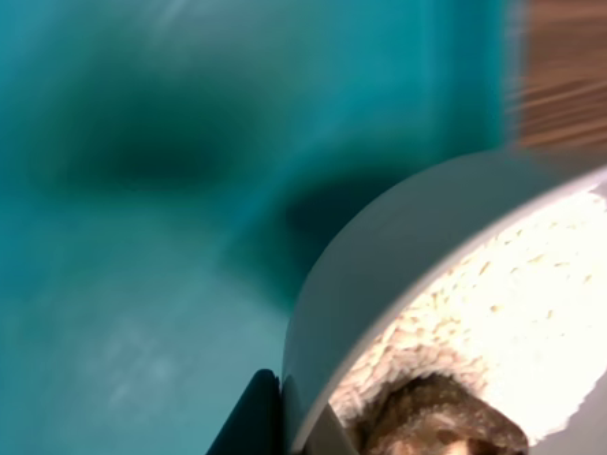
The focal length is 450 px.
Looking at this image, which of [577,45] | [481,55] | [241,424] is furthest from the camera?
[577,45]

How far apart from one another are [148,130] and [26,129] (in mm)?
32

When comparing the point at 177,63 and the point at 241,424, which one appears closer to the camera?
the point at 241,424

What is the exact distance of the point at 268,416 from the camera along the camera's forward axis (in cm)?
7.2

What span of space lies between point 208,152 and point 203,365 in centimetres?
7.4

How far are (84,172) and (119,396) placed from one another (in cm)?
7.7

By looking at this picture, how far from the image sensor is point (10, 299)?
127 millimetres

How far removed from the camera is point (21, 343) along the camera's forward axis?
13.2 cm

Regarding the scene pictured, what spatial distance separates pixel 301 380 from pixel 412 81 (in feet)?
0.35

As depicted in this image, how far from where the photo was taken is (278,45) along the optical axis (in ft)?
0.43

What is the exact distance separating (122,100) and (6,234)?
0.167ft

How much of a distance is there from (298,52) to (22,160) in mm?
84

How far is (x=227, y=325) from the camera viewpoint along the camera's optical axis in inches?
5.93

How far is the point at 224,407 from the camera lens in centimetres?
16.0

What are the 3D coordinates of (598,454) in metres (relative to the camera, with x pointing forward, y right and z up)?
(0.123, 0.080, -0.062)

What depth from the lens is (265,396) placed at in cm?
7.9

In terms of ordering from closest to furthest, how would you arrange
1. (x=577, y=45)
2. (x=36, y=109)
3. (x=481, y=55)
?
(x=36, y=109)
(x=481, y=55)
(x=577, y=45)

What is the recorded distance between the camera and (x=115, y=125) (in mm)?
123

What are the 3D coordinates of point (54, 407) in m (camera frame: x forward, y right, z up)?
(0.141, -0.083, -0.060)

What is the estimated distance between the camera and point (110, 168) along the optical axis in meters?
0.12

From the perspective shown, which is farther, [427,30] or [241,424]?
[427,30]

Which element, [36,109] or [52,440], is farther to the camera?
[52,440]

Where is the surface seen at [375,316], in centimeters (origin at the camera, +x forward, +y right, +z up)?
(6.4, 1.0, -1.3)
